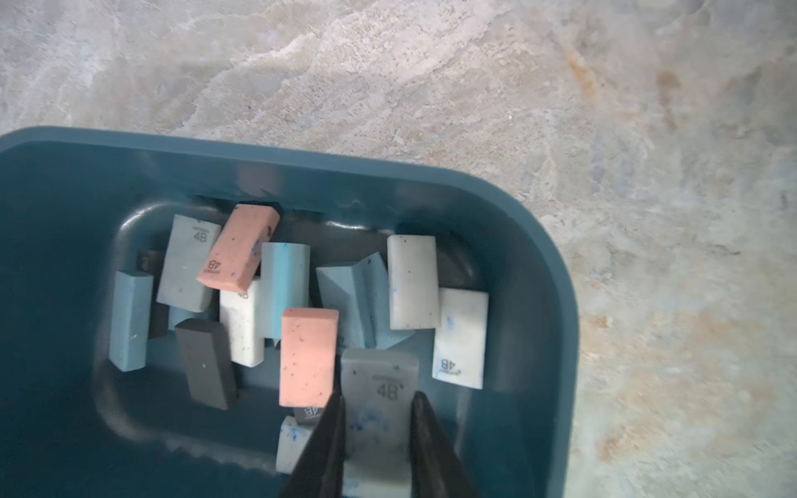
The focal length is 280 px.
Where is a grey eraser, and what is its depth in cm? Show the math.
Position in the image: (203, 341)
Edge pixels: (198, 319), (218, 408)
Size in the image = √((218 − 198)² + (408 − 319)²) = 91 px
Actual size ≈ 4.6 cm
Distance from the camera = focal length × actual size / size in the image = 280 × 4.6 / 91 = 14.2 cm
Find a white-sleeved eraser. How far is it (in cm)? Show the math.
Position in the image: (460, 333)
Edge pixels: (434, 336), (485, 340)
Size in the image = √((485 − 434)² + (340 − 336)²) = 51 px
Actual size ≈ 2.5 cm
Distance from the camera = focal length × actual size / size in the image = 280 × 2.5 / 51 = 13.7 cm
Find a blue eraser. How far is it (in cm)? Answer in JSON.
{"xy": [131, 284], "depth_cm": 13.8}
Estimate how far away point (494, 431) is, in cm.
12.6
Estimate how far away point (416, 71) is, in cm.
16.0
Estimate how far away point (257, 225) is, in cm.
14.5
